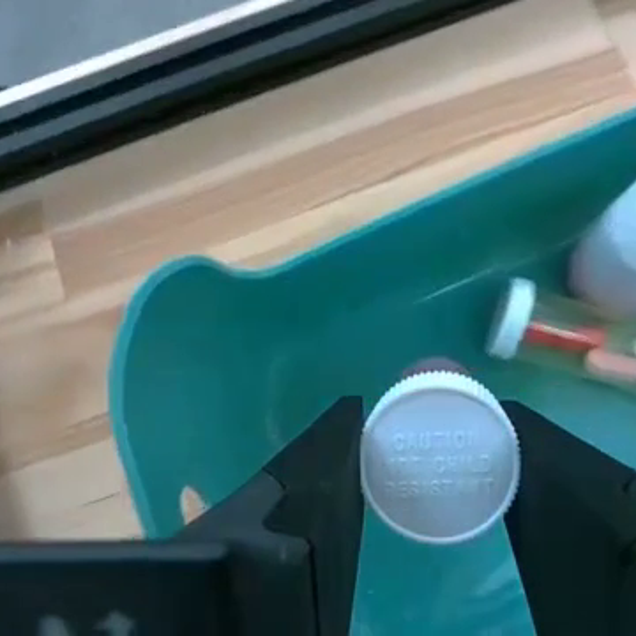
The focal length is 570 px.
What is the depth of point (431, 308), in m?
0.21
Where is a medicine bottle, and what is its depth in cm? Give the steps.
Position in the image: (440, 461)
Edges: (440, 370), (440, 545)
Size in pixels = 545 − 370 = 175 px
Physical size ≈ 2.7 cm
Distance from the camera = focal length × physical size / size in pixels = 570 × 2.7 / 175 = 8.8 cm
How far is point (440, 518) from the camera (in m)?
0.09
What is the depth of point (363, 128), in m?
0.24
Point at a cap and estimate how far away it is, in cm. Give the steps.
Position in the image: (371, 461)
Edges: (439, 371), (439, 543)
Size in pixels = 543 − 371 = 172 px
Physical size ≈ 2.6 cm
Distance from the camera = focal length × physical size / size in pixels = 570 × 2.6 / 172 = 8.6 cm
